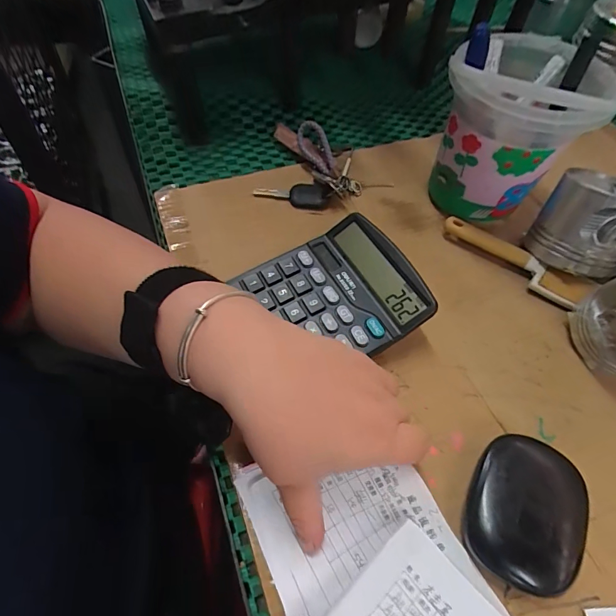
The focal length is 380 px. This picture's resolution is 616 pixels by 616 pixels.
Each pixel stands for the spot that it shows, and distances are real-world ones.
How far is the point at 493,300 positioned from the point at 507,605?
0.749 ft

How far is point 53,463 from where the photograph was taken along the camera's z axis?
0.28 metres

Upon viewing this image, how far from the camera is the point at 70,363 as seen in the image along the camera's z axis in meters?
0.26

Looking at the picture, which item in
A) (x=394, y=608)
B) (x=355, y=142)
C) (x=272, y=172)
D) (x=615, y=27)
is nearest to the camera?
(x=394, y=608)

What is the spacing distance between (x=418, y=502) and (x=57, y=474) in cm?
27.0

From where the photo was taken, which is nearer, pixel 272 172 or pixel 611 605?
pixel 611 605

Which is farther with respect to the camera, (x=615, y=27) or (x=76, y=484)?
(x=615, y=27)

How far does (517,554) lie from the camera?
8.60 inches

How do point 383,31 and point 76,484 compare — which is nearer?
point 76,484

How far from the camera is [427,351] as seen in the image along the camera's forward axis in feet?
1.04

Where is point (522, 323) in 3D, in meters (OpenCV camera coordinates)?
(0.186, 0.014, 0.342)

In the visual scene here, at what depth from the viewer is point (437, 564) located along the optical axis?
0.22 m

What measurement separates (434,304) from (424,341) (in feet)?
0.14

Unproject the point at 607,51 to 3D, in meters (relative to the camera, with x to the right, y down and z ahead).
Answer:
(0.388, -0.332, 0.537)

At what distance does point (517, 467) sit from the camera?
0.796ft

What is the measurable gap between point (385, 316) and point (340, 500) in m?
0.14

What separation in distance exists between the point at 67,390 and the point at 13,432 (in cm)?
5.1

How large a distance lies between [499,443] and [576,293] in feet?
0.57

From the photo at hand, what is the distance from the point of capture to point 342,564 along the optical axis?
8.83 inches

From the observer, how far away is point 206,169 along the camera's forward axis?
1.411 ft

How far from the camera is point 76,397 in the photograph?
0.27 meters

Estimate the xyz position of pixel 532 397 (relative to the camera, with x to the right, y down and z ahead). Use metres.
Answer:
(0.173, 0.070, 0.301)

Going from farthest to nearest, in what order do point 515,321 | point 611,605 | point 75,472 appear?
point 515,321 > point 75,472 > point 611,605
